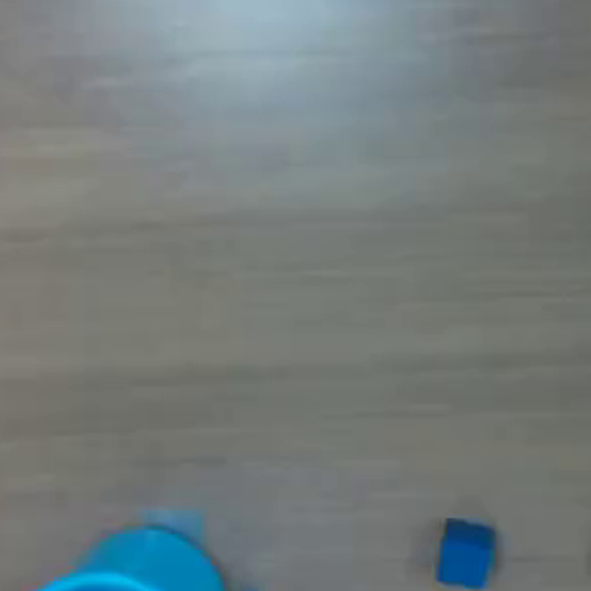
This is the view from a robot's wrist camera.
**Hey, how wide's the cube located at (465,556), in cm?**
2.7 centimetres

